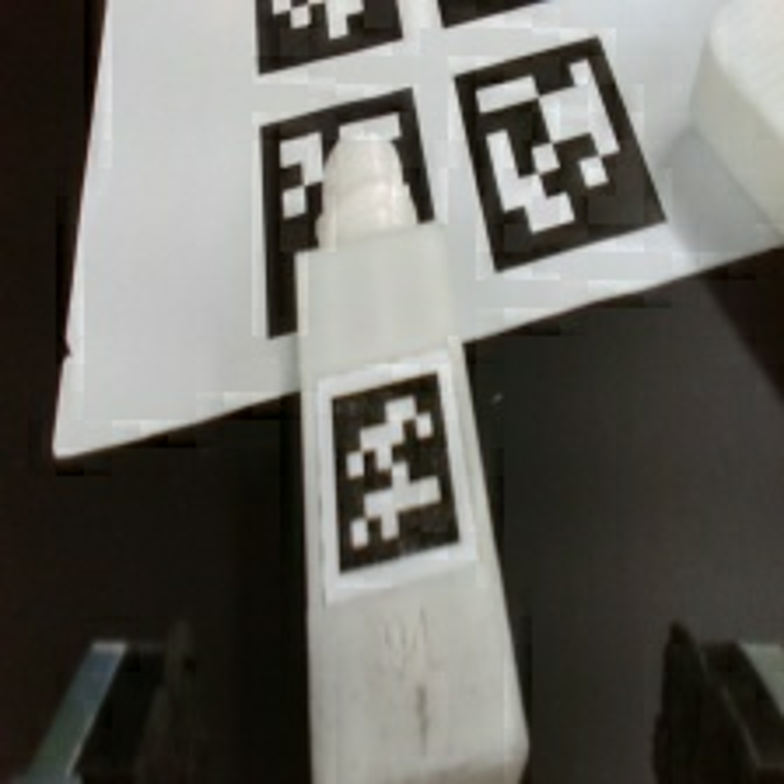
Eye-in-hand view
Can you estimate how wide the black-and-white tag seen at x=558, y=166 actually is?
4.7 cm
